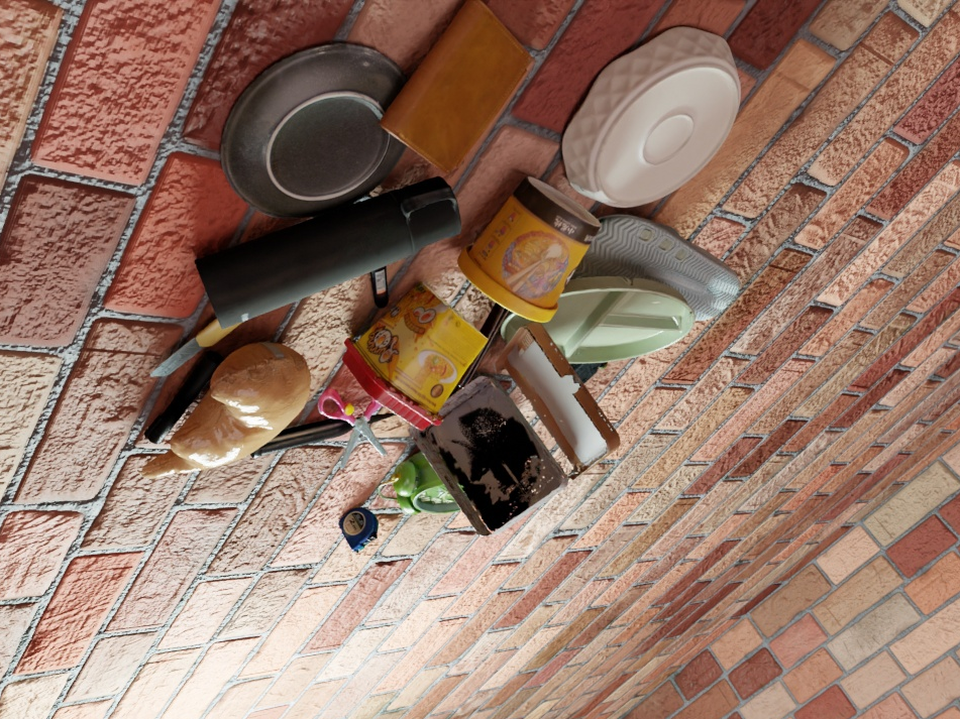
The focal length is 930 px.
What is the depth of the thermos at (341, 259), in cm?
85.0
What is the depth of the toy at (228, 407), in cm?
98.4
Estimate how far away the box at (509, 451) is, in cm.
114.3
